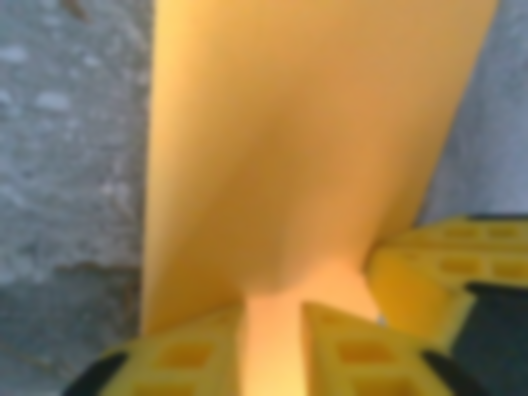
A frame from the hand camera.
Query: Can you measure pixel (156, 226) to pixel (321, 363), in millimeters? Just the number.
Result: 42
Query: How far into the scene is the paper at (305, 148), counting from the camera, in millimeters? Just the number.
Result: 76
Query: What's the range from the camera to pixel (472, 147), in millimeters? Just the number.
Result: 117
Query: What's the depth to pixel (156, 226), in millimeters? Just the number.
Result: 67
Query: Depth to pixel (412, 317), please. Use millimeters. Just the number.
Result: 93
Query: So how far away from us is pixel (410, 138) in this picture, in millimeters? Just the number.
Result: 95
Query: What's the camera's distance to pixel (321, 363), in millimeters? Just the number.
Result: 59
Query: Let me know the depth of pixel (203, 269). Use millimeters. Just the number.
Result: 77
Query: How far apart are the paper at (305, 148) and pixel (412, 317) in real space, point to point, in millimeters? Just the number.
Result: 59
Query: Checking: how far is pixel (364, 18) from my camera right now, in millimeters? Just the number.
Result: 69
